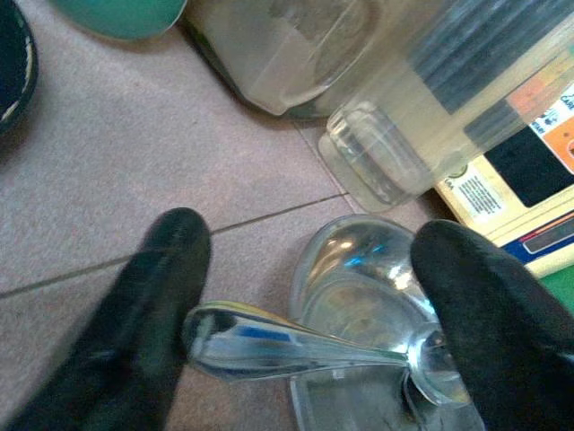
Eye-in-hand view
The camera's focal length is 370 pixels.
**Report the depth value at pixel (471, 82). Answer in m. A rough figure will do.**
0.19 m

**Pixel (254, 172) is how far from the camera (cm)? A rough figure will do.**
20 cm

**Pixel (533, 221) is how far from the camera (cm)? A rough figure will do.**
24 cm

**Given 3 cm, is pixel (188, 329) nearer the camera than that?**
no

